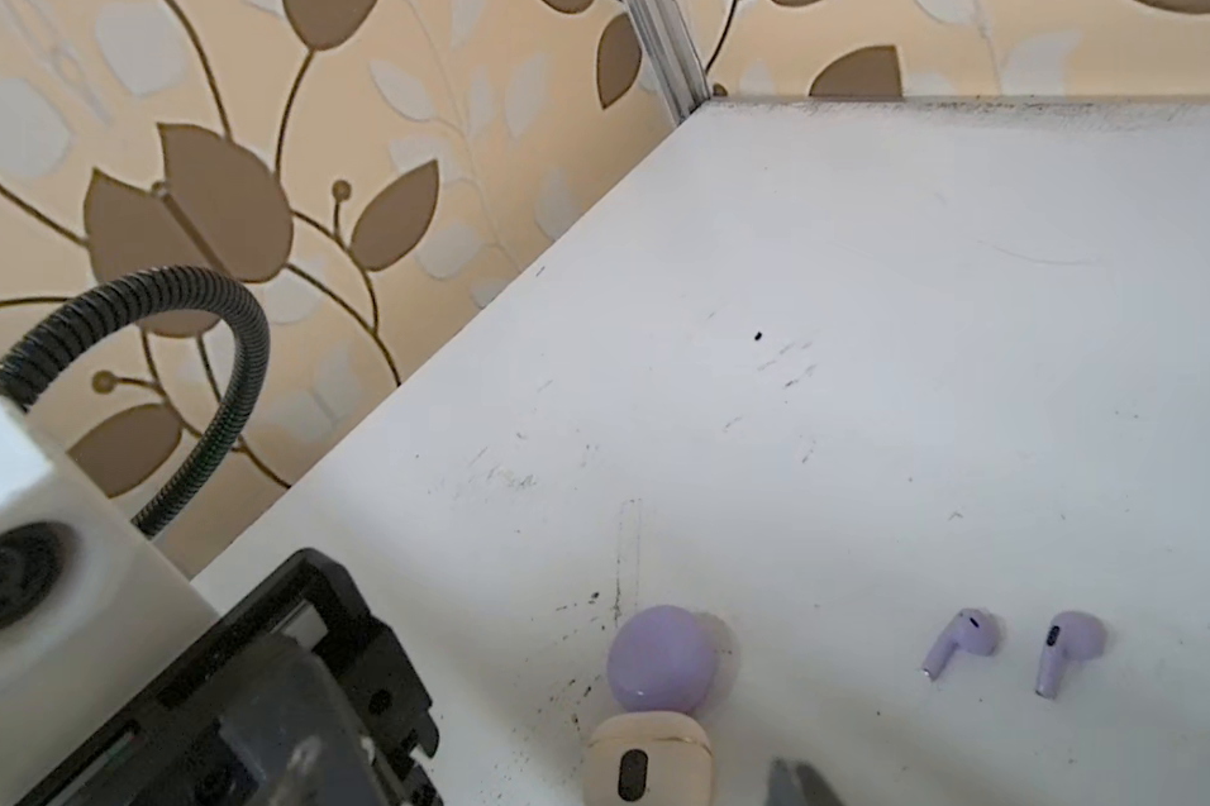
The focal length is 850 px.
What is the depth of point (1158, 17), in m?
0.527
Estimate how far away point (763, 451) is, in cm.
46.6
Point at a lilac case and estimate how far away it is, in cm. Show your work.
Position in the image: (662, 657)
Opposite edges: (608, 658), (717, 660)
Size in the image = √((717 - 608)² + (660 - 658)²) = 109 px
Real size ≈ 4.8 cm
Depth = focal length · real size / size in the image = 850 · 4.8 / 109 = 37.4 cm
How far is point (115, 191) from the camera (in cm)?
62.8
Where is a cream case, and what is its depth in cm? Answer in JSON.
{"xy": [649, 771], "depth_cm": 33.8}
